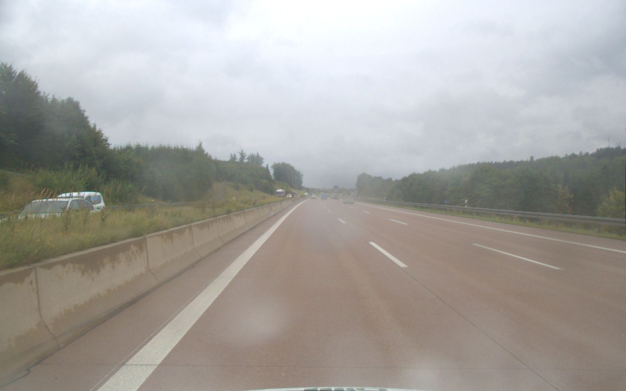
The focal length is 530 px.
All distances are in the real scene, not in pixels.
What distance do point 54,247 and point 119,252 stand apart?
1.58 m

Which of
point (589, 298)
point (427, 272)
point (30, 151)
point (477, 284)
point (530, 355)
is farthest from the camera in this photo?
point (30, 151)

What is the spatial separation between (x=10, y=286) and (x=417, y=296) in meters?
5.54

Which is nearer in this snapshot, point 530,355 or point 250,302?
point 530,355

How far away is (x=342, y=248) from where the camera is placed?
50.1ft

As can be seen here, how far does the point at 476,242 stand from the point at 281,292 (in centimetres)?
1110

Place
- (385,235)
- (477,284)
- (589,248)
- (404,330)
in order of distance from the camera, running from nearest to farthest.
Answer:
(404,330) → (477,284) → (589,248) → (385,235)

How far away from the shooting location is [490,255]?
13769 mm

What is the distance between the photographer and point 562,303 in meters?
7.75

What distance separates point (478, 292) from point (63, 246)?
6.18 metres

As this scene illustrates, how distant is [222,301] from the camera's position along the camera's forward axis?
24.7ft

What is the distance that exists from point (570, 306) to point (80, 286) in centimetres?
652

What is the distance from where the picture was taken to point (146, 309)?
6916 millimetres

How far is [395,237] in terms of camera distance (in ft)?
64.4

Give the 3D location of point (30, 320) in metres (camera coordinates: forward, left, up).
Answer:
(4.83, 2.64, -1.12)

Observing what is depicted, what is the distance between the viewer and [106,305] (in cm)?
637

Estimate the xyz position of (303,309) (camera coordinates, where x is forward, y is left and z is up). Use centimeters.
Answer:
(716, 21, -152)

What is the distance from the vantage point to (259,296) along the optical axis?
8014 mm

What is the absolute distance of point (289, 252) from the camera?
1399 cm

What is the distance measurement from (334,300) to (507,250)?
9.49 m

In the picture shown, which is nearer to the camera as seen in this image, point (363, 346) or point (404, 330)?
point (363, 346)

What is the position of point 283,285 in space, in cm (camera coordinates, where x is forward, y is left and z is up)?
(888, 58, -150)

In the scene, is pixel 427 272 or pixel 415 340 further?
pixel 427 272
